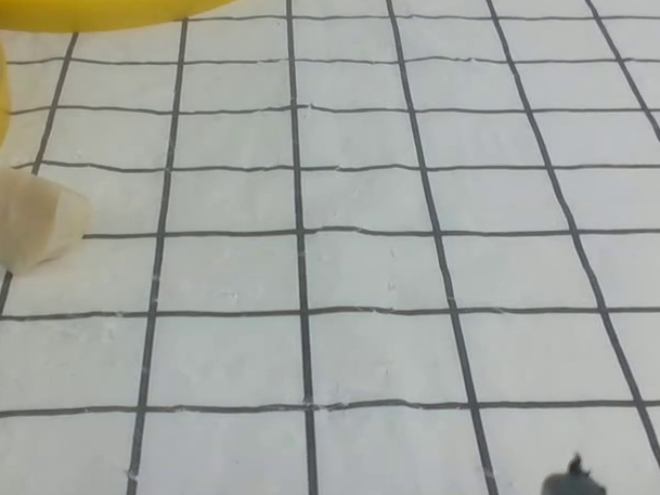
depth of point (69, 77)
A: 84.6 cm B: 41.1 cm
-> B
depth of point (649, 350)
A: 14.5 cm B: 29.8 cm
-> B
depth of point (57, 218)
A: 31.3 cm B: 17.4 cm
-> A
depth of point (275, 77)
A: 19.5 cm B: 41.7 cm C: 88.9 cm
-> B
depth of point (74, 429)
A: 12.3 cm B: 26.9 cm
-> B
depth of point (415, 2)
A: 47.1 cm B: 29.8 cm
-> A
Point (449, 412) is how far from the camera?
A: 73.9 cm B: 45.3 cm C: 17.0 cm D: 27.7 cm
-> D
what's the real distance point (74, 429) to point (275, 77)
A: 19.8 cm B: 10.7 cm
-> A
